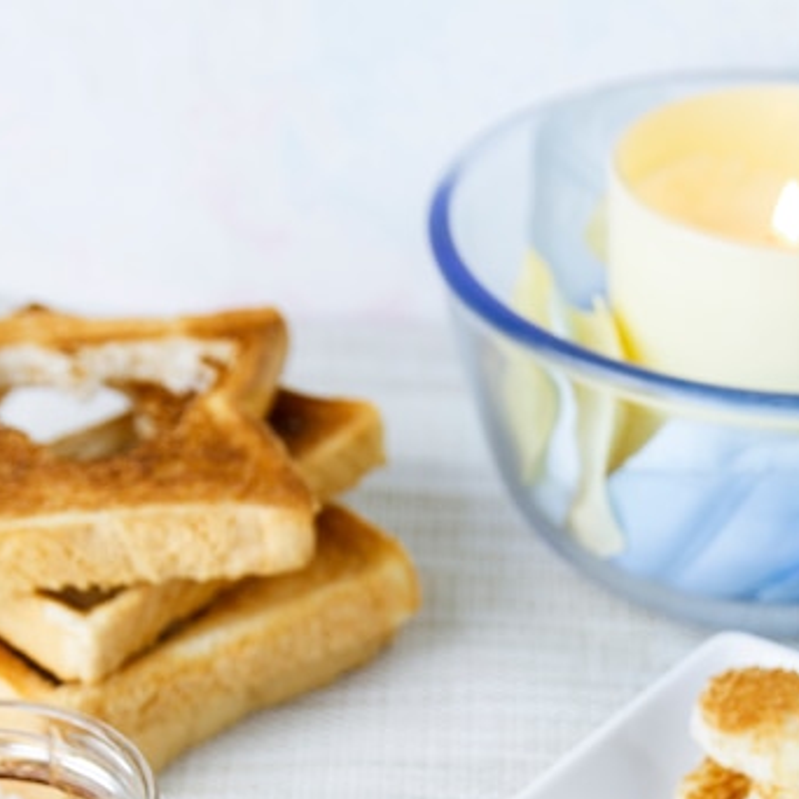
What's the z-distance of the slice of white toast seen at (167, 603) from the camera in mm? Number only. 629
